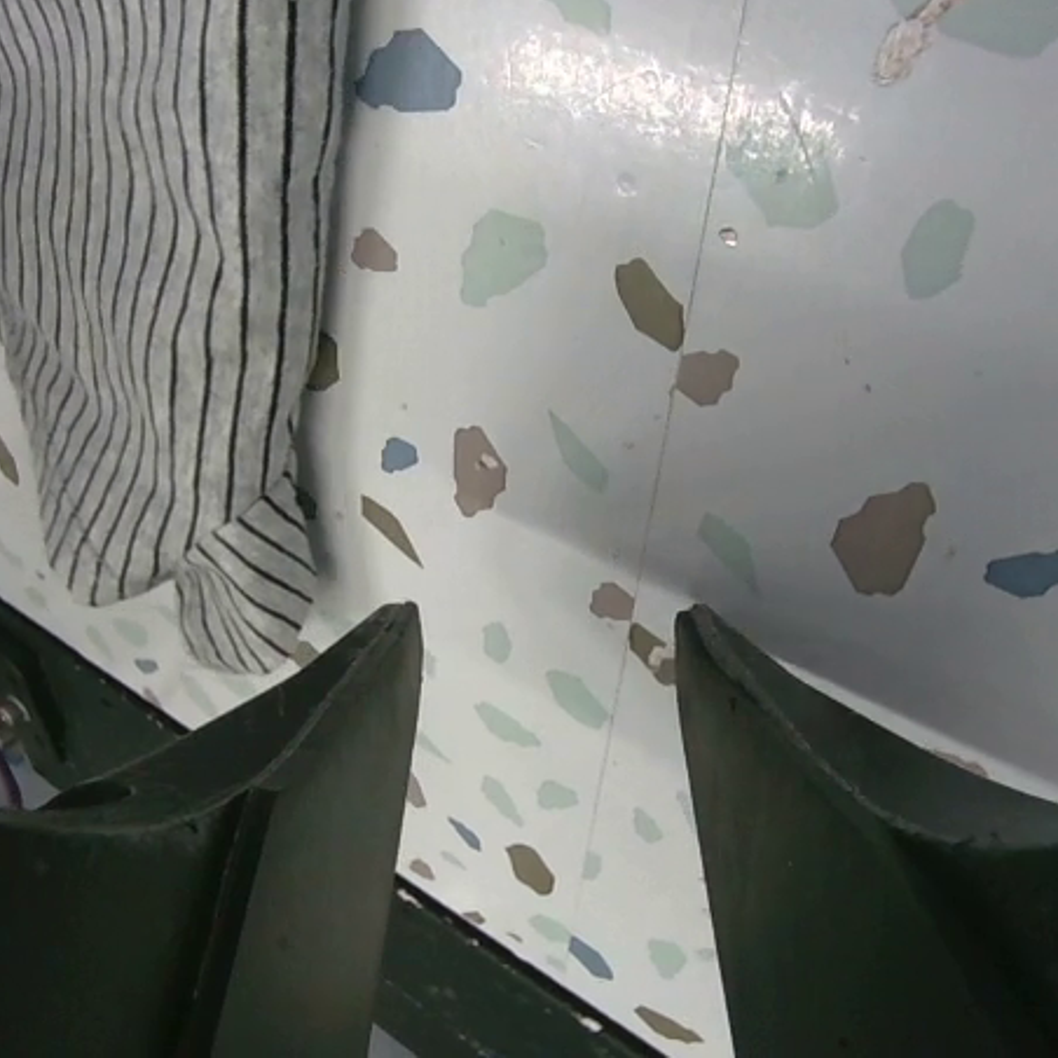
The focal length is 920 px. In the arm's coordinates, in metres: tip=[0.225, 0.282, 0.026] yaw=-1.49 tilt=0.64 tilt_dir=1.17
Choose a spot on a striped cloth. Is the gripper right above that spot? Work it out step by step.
Striped cloth: at (83, 127)
Spot straight below the gripper: (600, 565)
Error right in the image ~ -0.111 m
Error up in the image ~ 0.061 m
Image right, in the arm's axes = (cos(yaw), sin(yaw)) = (cos(-1.49), sin(-1.49)) = (0.081, -0.997)
Image up, in the arm's axes = (-sin(yaw), cos(yaw)) = (0.997, 0.081)
Move = error right * image right + error up * image up = -0.111 * (0.081, -0.997) + 0.061 * (0.997, 0.081) = (0.052, 0.116) m
Goal = tip + move = (0.225, 0.282) + (0.052, 0.116) = (0.277, 0.398) m
Distance to move = sqrt(0.052**2 + 0.116**2) = 0.127 m
Lined up (within 0.02 m)? 0.127 >= 0.02, so no
